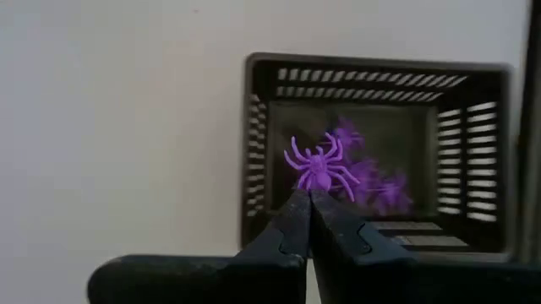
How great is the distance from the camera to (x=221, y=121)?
0.20 meters

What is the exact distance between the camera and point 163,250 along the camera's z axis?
0.651ft

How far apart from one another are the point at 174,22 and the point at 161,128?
0.08 meters

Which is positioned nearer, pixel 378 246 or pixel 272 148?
pixel 378 246

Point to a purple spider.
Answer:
(319, 165)

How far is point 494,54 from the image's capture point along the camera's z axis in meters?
0.21

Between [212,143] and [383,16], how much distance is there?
162 mm

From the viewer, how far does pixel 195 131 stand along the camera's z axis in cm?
20.0

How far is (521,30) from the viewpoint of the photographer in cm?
21.2

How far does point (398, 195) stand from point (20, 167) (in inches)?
10.89

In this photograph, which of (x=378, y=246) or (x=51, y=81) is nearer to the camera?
(x=378, y=246)

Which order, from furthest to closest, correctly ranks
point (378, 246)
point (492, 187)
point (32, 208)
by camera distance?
1. point (32, 208)
2. point (492, 187)
3. point (378, 246)

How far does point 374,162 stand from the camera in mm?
202

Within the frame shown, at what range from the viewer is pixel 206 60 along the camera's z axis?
0.662 ft

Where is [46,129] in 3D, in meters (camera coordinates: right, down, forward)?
(-0.165, -0.018, 0.198)

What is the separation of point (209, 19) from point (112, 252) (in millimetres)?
185

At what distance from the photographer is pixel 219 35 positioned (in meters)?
0.20

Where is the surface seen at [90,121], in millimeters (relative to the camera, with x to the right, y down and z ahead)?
(-133, -24, 198)
